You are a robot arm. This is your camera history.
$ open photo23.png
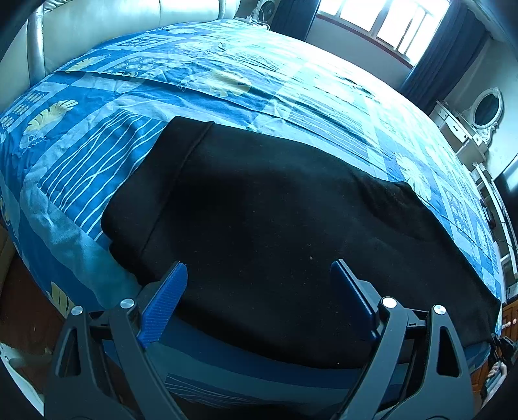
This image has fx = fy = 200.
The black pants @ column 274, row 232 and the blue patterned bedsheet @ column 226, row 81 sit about 32.8 centimetres from each other.
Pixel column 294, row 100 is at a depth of 33.5 centimetres.
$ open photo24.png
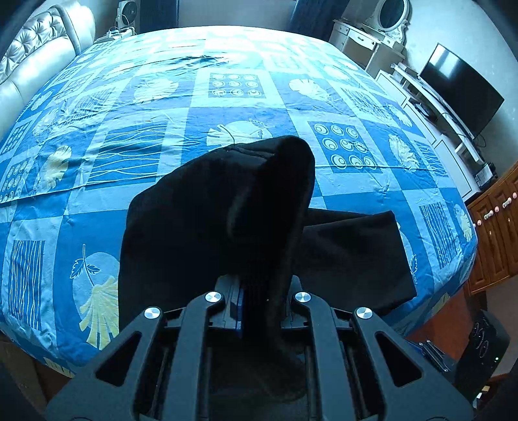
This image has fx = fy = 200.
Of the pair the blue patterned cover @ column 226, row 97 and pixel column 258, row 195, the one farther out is the blue patterned cover @ column 226, row 97.
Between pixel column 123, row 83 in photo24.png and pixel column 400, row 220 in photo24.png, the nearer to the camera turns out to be pixel column 400, row 220 in photo24.png.
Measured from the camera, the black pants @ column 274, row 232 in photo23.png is 14.0 centimetres away.
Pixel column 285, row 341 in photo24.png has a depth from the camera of 6.5 centimetres.
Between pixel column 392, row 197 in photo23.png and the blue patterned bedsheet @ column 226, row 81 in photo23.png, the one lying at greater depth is the blue patterned bedsheet @ column 226, row 81 in photo23.png.
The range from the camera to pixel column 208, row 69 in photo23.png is 34.2 centimetres.
